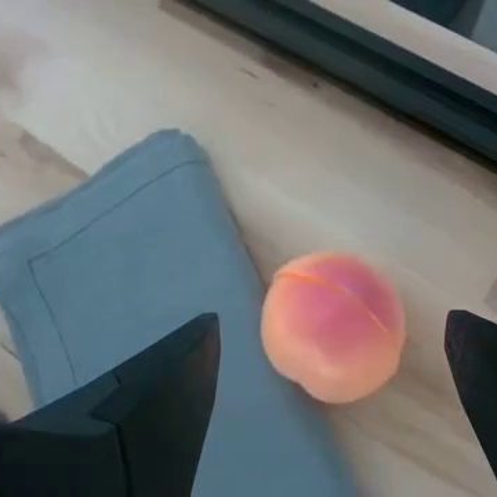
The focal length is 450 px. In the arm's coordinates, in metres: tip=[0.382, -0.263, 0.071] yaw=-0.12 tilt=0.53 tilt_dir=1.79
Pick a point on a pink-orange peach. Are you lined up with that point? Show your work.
Pink-orange peach: at (334, 327)
Spot straight below the gripper: (346, 322)
Error right in the image: about -0.004 m
Error up in the image: about -0.002 m
Image right, in the arm's axes = (cos(yaw), sin(yaw)) = (cos(-0.12), sin(-0.12)) = (0.993, -0.120)
Image up, in the arm's axes = (-sin(yaw), cos(yaw)) = (0.120, 0.993)
Move = error right * image right + error up * image up = -0.004 * (0.993, -0.120) + (-0.002) * (0.120, 0.993) = (-0.004, -0.002) m
New position = tip + move = (0.382, -0.263) + (-0.004, -0.002) = (0.378, -0.265) m
Distance to move = sqrt((-0.004)^2 + (-0.002)^2) = 0.004 m
Lined up (within 0.02 m)? 0.004 < 0.02, so yes
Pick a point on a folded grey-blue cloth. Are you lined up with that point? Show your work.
Folded grey-blue cloth: at (112, 296)
Spot straight below the gripper: (346, 322)
Error right in the image: about -0.104 m
Error up in the image: about 0.010 m
Image right, in the arm's axes = (cos(yaw), sin(yaw)) = (cos(-0.12), sin(-0.12)) = (0.993, -0.120)
Image up, in the arm's axes = (-sin(yaw), cos(yaw)) = (0.120, 0.993)
Move = error right * image right + error up * image up = -0.104 * (0.993, -0.120) + 0.010 * (0.120, 0.993) = (-0.102, 0.022) m
New position = tip + move = (0.382, -0.263) + (-0.102, 0.022) = (0.280, -0.241) m
Distance to move = sqrt((-0.102)^2 + 0.022^2) = 0.104 m
Lined up (within 0.02 m)? 0.104 >= 0.02, so no
